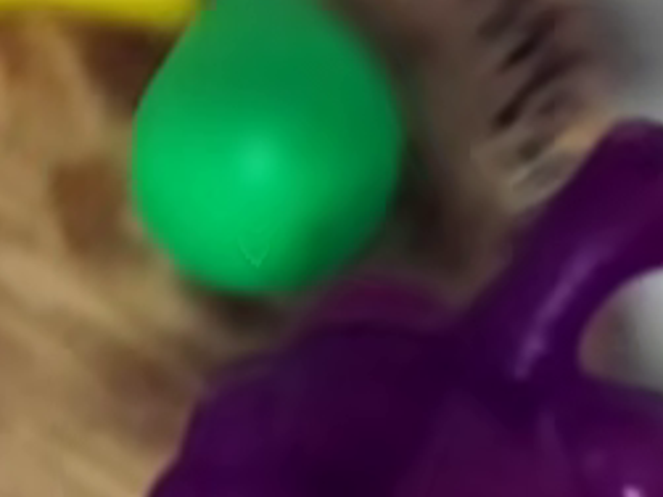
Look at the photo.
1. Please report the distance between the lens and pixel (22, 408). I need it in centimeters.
29.2 centimeters
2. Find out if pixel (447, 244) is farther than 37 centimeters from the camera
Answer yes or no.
no
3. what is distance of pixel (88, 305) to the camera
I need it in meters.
0.287 meters
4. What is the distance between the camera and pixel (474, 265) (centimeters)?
25.7 centimeters
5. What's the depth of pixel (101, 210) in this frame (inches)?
11.2 inches
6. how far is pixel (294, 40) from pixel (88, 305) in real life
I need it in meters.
0.113 meters
